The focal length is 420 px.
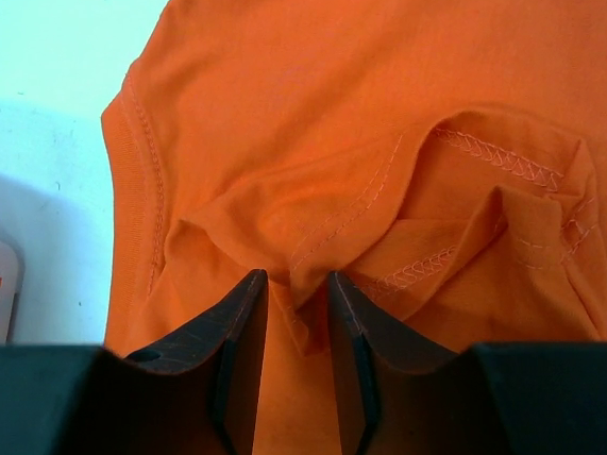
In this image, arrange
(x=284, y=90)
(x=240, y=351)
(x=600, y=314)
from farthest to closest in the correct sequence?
(x=284, y=90) → (x=600, y=314) → (x=240, y=351)

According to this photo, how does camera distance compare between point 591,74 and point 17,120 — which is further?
point 17,120

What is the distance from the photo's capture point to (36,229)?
0.800 feet

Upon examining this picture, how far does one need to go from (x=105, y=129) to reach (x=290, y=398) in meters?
0.16

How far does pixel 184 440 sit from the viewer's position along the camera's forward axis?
2.27 inches

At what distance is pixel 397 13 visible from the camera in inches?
6.24

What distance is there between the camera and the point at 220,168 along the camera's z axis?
0.19 metres

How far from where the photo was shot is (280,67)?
0.586 feet

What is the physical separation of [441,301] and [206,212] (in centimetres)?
9.9

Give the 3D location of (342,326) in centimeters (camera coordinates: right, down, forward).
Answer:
(0.9, 2.2, 9.2)

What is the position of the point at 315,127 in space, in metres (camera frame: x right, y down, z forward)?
(0.005, -0.041, 0.171)

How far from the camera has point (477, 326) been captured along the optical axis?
0.14 meters

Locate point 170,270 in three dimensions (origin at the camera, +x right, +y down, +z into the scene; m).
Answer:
(-0.058, 0.019, 0.183)

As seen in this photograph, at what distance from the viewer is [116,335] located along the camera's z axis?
209 mm

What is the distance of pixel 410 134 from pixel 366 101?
0.99 inches

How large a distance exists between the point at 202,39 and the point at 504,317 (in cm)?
17.1

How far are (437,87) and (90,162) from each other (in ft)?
0.60

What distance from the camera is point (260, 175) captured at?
176mm

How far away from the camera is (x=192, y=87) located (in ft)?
0.64

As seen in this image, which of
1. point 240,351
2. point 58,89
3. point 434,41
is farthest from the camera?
point 58,89

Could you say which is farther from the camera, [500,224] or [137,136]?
[137,136]

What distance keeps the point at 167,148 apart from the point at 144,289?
69 millimetres

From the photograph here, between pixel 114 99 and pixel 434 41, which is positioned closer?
pixel 434 41
